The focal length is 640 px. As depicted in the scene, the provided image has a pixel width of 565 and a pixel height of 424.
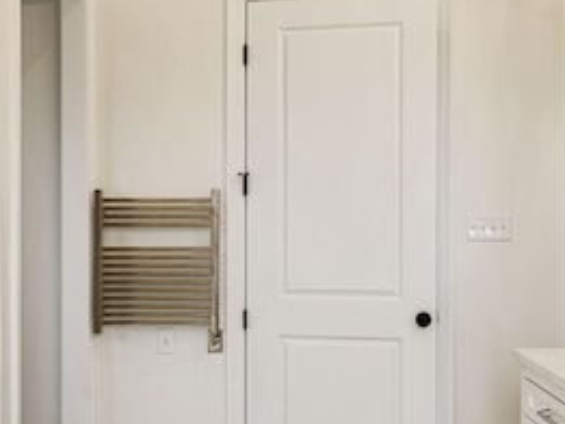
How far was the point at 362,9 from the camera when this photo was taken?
2.98 metres

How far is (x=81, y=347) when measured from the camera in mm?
2879

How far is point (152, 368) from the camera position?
9.88ft

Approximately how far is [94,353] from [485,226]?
189cm

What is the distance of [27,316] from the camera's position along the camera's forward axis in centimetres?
300

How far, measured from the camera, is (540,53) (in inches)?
117

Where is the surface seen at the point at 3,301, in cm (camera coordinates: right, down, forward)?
(-87, 28, 204)

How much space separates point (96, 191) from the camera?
3.00m

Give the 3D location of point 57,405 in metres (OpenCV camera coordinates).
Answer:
(-1.02, 0.89, 2.95)

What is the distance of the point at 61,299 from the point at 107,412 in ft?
1.86

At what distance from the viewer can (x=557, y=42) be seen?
9.71ft

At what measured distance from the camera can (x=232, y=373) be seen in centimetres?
297

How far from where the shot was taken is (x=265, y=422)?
2951 millimetres

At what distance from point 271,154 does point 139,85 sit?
71 cm

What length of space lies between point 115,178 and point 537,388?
6.82ft

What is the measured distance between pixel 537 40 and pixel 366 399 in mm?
1837

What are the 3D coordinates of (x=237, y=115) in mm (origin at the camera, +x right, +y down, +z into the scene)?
(-205, -444, 3037)

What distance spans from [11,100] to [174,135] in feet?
3.29
